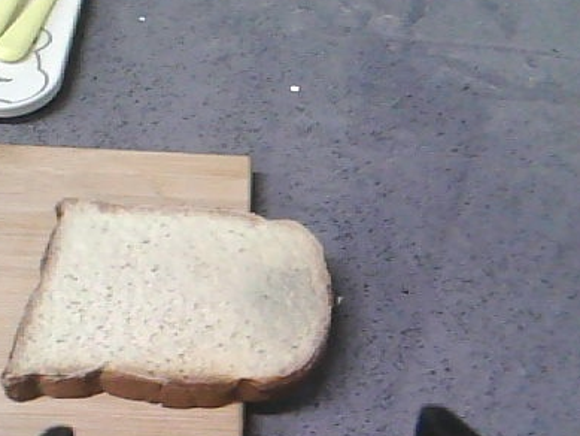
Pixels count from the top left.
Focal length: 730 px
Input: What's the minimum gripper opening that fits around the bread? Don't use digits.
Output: Fourteen centimetres
